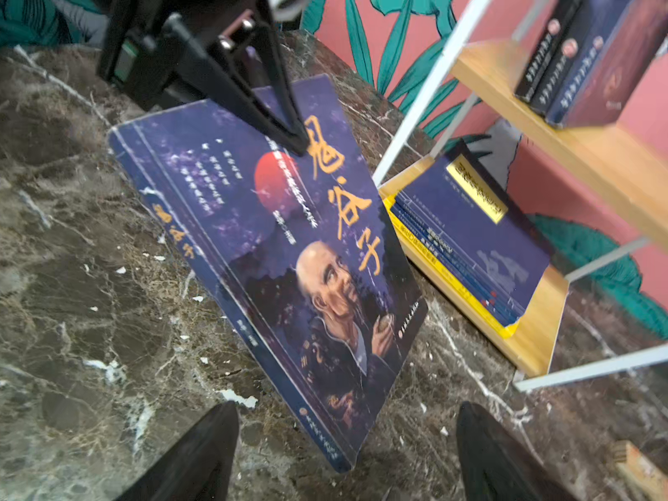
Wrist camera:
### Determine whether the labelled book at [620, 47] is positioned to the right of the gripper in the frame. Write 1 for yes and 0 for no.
1

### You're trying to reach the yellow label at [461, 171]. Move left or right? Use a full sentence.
To center on the yellow label at [461, 171], the arm must translate right.

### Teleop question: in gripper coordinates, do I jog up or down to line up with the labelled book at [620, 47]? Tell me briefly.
It's up.

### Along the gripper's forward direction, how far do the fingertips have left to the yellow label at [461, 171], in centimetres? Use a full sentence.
The approach-axis offset between the TCP and the yellow label at [461, 171] is 31.5cm.

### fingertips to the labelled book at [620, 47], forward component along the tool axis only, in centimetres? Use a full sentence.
The forward offset of the labelled book at [620, 47] from the gripper's fingertips along the gripper's pointing direction is 18.1cm.

